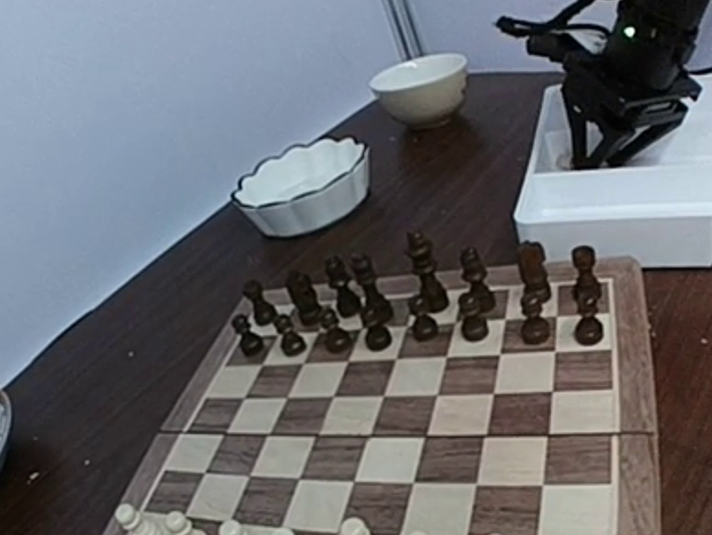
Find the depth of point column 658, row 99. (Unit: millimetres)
404mm
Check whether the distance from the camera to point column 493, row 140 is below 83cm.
Yep
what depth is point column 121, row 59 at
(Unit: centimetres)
63.3cm
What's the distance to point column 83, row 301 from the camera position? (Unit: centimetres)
63.5cm
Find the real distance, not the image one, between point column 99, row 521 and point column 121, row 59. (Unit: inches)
19.5in
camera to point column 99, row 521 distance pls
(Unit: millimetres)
351mm
